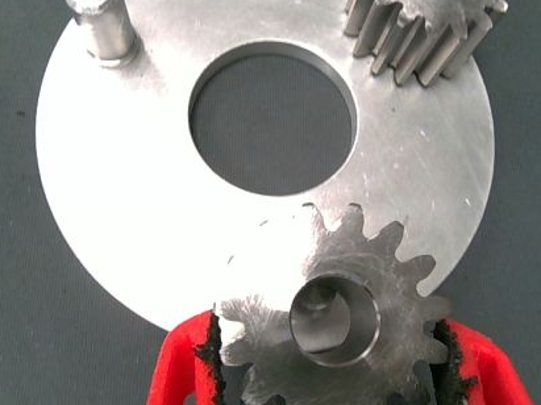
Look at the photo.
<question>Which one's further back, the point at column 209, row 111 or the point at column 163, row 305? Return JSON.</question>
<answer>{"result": "point at column 209, row 111"}</answer>
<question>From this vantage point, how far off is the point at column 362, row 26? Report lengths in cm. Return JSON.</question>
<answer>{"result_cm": 15}</answer>
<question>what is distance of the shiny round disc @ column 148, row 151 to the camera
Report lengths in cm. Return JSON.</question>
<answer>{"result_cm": 14}</answer>
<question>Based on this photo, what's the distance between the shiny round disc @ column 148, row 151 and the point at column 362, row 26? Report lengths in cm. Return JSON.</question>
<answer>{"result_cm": 7}</answer>
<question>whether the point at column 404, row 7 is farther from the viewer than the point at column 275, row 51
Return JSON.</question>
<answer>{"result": false}</answer>
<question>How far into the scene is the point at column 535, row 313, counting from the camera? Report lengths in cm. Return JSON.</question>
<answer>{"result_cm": 15}</answer>
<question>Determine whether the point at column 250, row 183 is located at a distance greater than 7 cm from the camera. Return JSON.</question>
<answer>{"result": true}</answer>
